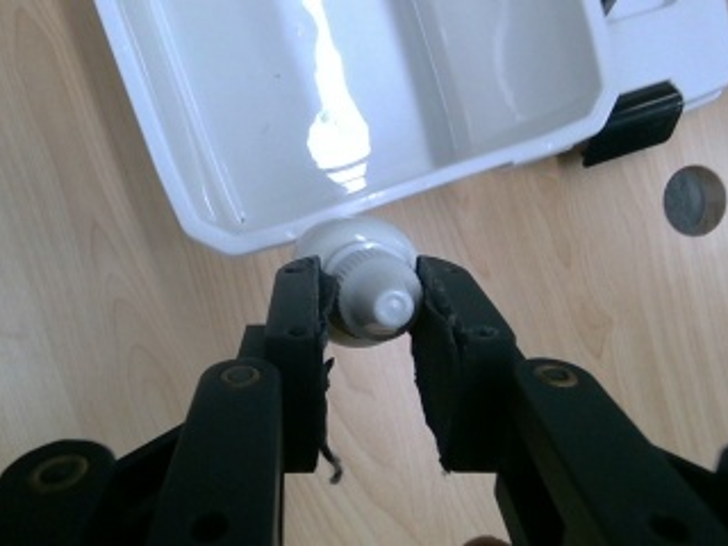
Query: Compute the depth of the bin located at (224, 233) in camera coordinates.
Result: Around 173 mm.
Query: Estimate the true distance between the bin located at (224, 233) and the point at (667, 360).
Result: Approximately 333 mm.
Query: I want to know how far the point at (501, 89) is from the camera.
Result: Around 270 mm.
Query: Judge whether the point at (667, 360) lies more than 900 mm away from the camera. Reply YES or NO.
Result: NO
Query: Is it the case that the point at (142, 73) is closer to the camera than the point at (12, 321)? Reply YES or NO.
Result: YES
Query: Compute the depth of the point at (117, 265) in camera coordinates.
Result: 281 mm from the camera.
Query: Taking 240 mm as the threshold, is the point at (610, 144) beyond it from the camera? Reply YES or NO.
Result: YES
